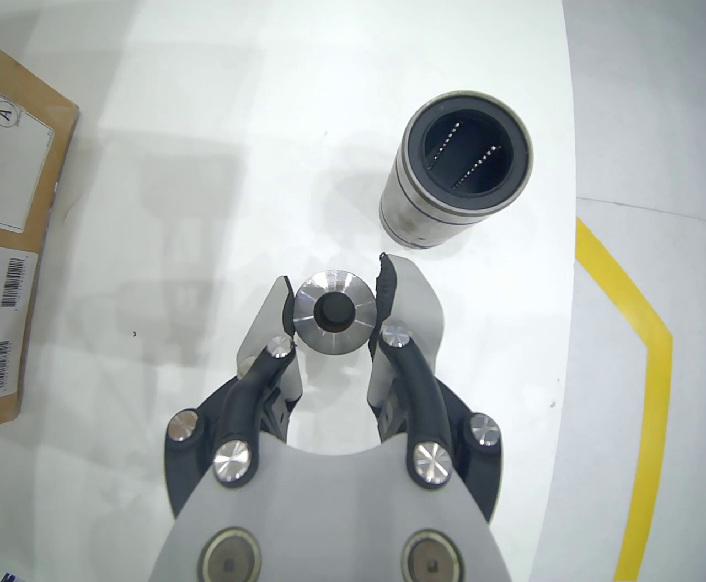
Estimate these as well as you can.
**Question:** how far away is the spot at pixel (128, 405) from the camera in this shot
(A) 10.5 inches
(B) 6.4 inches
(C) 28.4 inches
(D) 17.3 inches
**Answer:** B

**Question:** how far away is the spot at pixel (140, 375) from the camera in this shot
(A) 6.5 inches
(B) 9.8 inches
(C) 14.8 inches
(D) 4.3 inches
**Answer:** A

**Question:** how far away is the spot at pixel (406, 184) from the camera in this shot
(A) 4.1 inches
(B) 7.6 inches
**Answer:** A

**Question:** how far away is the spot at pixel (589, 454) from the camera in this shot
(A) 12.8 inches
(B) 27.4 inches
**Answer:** B

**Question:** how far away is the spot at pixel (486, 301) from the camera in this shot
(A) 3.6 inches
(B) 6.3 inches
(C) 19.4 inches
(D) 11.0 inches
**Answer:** B

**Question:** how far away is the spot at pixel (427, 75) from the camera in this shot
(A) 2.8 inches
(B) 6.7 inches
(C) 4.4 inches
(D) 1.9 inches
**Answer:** B

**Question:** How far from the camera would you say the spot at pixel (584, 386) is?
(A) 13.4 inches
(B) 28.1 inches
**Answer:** B

